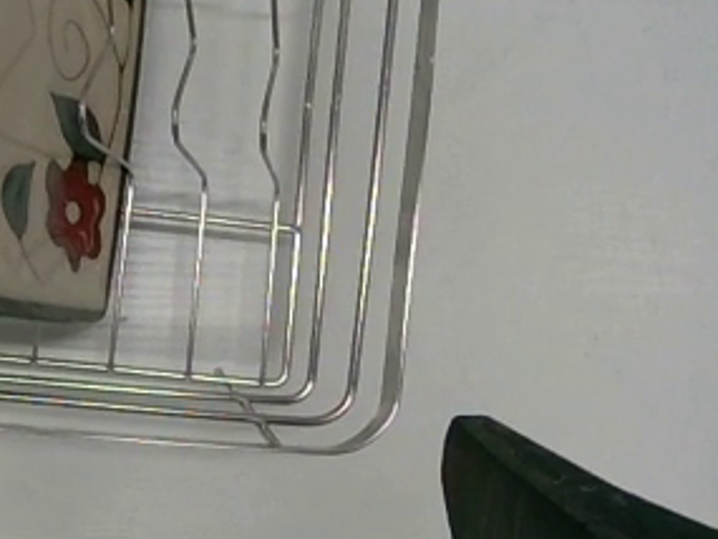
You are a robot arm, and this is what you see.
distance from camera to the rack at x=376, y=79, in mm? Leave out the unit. 440
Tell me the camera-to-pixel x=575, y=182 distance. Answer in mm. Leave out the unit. 466
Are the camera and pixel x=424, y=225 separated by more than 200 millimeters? yep
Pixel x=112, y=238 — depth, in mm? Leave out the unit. 371
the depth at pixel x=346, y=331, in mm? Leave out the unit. 429
